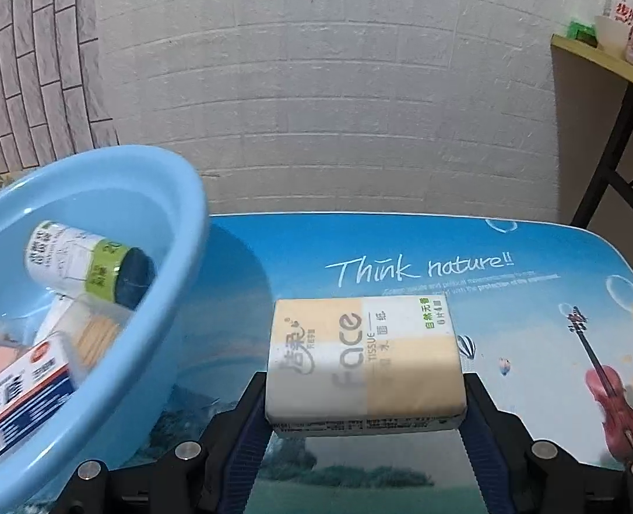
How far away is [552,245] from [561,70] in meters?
0.53

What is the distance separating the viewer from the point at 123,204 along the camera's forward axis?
0.23m

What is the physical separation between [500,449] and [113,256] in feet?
0.74

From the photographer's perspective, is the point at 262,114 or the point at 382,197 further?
the point at 382,197

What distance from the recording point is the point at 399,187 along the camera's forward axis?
768 mm

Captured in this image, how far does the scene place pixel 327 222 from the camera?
310 mm

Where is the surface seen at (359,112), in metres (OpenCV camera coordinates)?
(0.078, -0.285, 0.662)

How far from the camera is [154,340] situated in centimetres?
10.1

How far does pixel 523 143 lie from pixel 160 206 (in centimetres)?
74.4

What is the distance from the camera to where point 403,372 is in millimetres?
102

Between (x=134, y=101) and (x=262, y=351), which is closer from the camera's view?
(x=262, y=351)

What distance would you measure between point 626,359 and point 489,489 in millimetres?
225

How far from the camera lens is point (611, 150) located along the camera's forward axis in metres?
0.52

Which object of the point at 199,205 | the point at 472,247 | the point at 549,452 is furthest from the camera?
the point at 472,247

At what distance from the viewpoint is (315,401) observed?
0.10m

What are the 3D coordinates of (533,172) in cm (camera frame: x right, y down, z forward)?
(49.2, -20.8, 70.7)

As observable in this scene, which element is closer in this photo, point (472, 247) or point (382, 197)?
point (472, 247)

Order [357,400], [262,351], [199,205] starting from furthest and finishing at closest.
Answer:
[262,351] > [199,205] > [357,400]

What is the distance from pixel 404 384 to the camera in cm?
10.0

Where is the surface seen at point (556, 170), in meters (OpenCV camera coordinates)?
(0.557, -0.221, 0.693)

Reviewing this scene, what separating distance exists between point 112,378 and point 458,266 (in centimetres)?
24.9

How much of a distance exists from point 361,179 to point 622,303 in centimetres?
59.7

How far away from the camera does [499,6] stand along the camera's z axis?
1.572 ft
